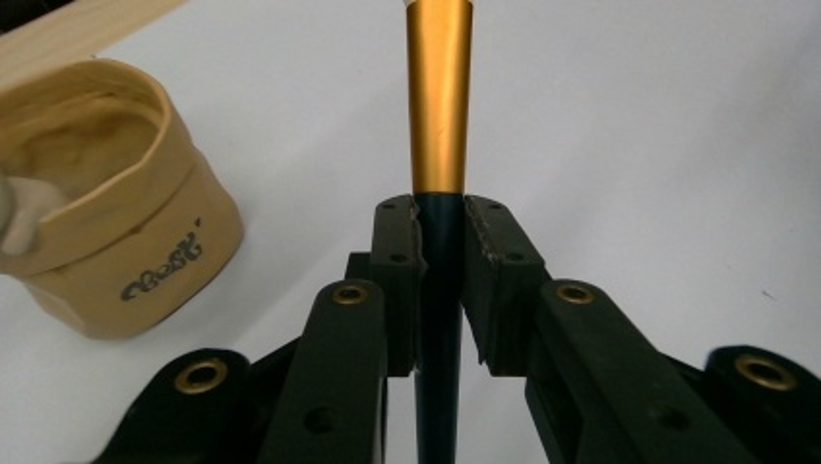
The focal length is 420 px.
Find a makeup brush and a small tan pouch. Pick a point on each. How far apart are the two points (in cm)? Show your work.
Makeup brush: at (440, 145), depth ~ 8.8 cm
Small tan pouch: at (111, 232), depth ~ 13.3 cm
Gap in the image plane ~ 10.3 cm
Depth gap = 13.3 - 8.8 = 4.5 cm
Straight-line distance = sqrt(gap in the image plane**2 + depth gap**2) = sqrt(10.3**2 + 4.5**2) = 11.2 cm
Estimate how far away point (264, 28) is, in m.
0.276
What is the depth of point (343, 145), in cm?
23.0
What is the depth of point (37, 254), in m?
0.122
